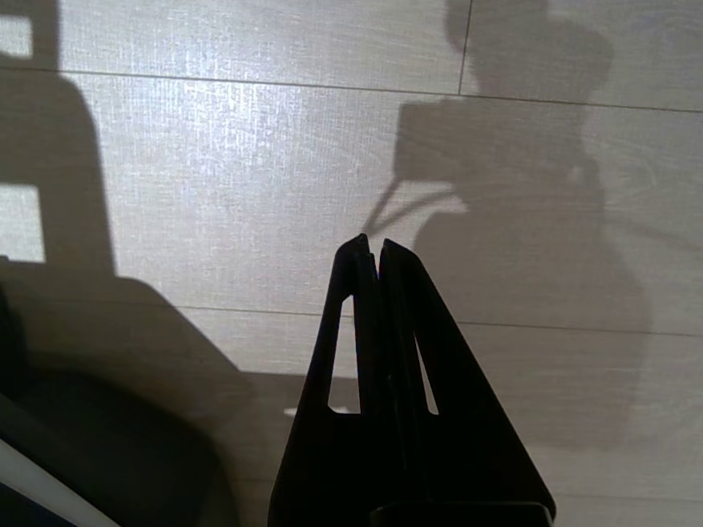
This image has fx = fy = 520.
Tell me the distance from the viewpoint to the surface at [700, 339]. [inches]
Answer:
It's roughly 18.2 in from the lens.
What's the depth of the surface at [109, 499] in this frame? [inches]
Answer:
Looks like 12.1 in.
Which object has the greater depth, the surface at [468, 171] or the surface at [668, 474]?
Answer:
The surface at [668, 474] sits farther back.
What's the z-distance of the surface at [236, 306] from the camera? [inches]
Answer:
That's 18.1 in.
